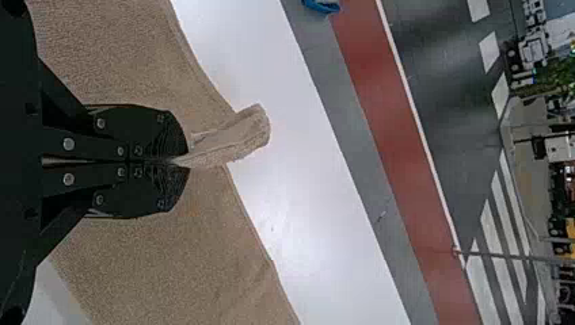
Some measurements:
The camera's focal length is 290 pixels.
The surface at (362, 140) further away than the surface at (435, 209)? Write 1 for yes and 0 for no. Answer: 0
Report the depth difference of the surface at (347, 239) with respect to the surface at (274, 80). Use cm. A rough figure will do. Spell it out. Answer: Seven centimetres
Tell me the distance from the camera to the surface at (471, 57). Use cm. A rough figure will do. Spell it out. Answer: Four hundred seventy-nine centimetres
Say which is nearer to the lens: the surface at (486, 305) or the surface at (509, 245). Answer: The surface at (486, 305)
What distance is there between the surface at (471, 57) and the surface at (509, 245)? Use cm. A rough figure will do. Spell it out. Answer: Three hundred ten centimetres
